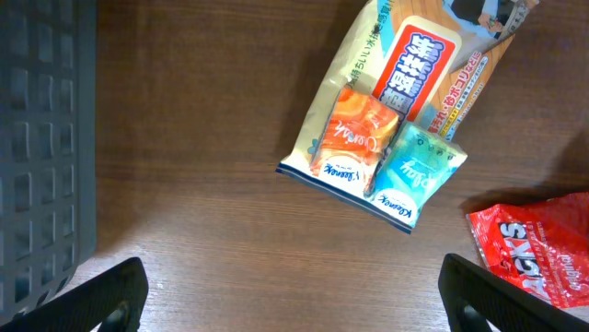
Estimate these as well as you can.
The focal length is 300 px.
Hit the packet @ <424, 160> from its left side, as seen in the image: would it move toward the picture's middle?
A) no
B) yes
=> A
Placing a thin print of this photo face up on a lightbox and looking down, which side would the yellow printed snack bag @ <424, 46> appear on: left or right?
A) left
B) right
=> B
